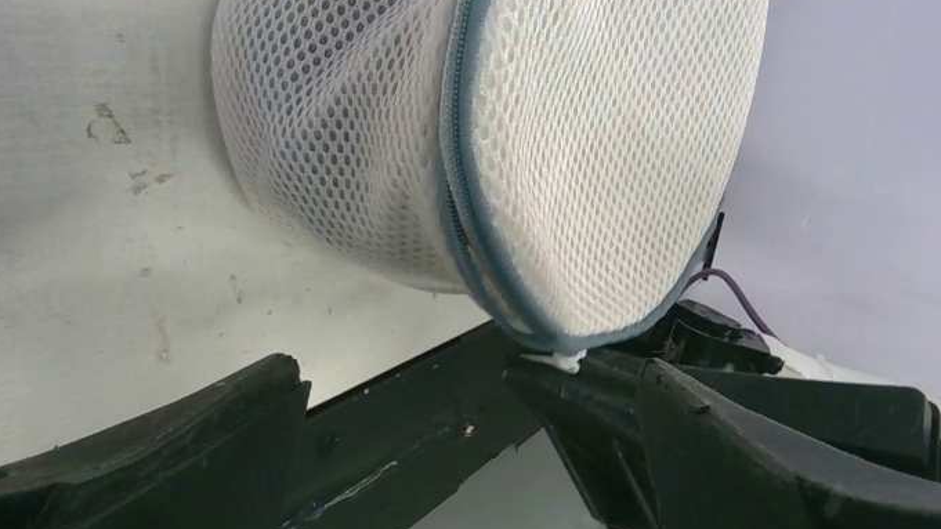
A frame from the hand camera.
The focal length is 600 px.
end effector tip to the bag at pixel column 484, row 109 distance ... 6 centimetres
